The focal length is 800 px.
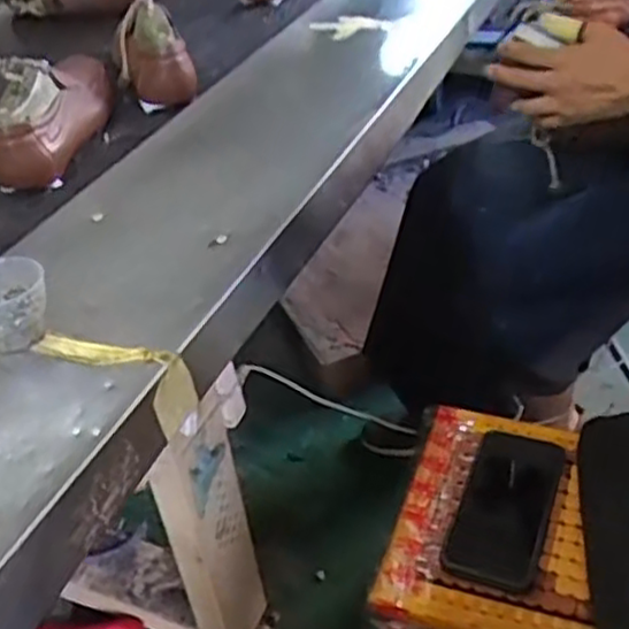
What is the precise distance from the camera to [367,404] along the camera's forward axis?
1.537 meters

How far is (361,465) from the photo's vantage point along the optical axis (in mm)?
1345

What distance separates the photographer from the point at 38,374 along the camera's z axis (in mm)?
573

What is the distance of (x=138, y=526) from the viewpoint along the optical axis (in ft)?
4.011

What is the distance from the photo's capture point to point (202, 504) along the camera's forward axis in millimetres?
918

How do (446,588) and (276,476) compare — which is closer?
(446,588)

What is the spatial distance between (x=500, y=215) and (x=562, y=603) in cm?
52.1

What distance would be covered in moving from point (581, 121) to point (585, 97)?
0.145 ft

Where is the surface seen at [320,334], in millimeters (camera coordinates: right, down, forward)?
(11, 38, 1563)

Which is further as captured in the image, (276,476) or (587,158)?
(276,476)

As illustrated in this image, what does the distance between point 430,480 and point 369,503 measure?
516mm

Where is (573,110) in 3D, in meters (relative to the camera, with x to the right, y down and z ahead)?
(0.300, -0.236, 0.921)

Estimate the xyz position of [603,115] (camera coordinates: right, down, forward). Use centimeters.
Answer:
(33.7, -23.2, 92.8)

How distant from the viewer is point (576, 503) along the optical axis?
726 mm

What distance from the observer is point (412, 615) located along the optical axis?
0.672 m

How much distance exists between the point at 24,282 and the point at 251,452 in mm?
908

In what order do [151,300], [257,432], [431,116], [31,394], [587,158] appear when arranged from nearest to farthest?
[31,394] → [151,300] → [587,158] → [257,432] → [431,116]

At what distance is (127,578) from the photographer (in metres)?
1.157

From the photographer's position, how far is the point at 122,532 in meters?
1.218

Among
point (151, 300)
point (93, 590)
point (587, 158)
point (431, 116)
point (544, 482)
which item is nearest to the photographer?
point (151, 300)

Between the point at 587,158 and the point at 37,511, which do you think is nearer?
the point at 37,511

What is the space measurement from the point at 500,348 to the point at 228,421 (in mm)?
362

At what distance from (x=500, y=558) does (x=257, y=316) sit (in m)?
1.164
